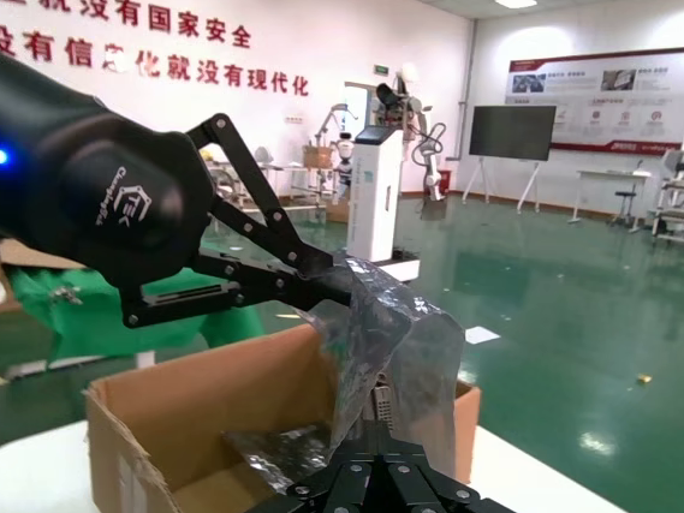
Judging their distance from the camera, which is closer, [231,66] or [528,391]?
[528,391]

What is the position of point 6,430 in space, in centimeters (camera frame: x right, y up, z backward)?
(-130.5, -67.9, -182.2)

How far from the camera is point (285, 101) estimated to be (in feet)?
21.097

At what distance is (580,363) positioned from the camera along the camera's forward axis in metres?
2.579

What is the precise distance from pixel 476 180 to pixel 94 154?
7.485 meters

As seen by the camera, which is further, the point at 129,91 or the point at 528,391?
the point at 129,91

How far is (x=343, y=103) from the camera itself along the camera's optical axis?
21.911ft

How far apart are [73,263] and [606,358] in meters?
2.682

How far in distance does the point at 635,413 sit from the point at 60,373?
271.9cm

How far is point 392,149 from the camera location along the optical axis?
3221 mm

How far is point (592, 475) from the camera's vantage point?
172.2cm

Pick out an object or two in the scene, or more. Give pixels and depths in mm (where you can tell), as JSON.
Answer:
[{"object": "box", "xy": [190, 415], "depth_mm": 538}, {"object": "bag", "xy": [399, 343]}]

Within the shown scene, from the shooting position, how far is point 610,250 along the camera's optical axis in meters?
5.112

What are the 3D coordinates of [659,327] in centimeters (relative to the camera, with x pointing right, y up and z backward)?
(216.9, -48.5, -315.9)

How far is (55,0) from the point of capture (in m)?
5.068

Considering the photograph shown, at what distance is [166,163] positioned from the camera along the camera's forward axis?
0.219 metres

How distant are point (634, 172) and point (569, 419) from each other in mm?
5043

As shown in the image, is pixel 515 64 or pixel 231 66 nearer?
pixel 231 66
